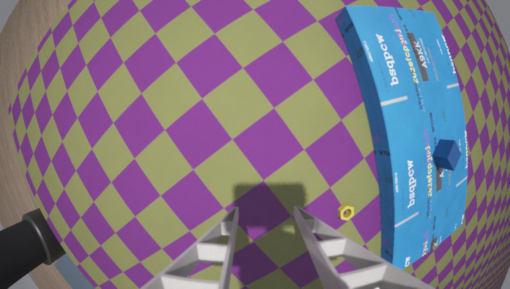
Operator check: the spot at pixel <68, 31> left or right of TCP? left
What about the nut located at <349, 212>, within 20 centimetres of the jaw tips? yes
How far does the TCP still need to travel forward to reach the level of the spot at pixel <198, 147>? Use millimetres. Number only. 17
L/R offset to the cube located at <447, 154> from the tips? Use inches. right by 6.1
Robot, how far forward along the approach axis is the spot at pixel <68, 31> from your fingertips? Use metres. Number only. 0.018
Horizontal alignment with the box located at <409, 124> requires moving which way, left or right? right
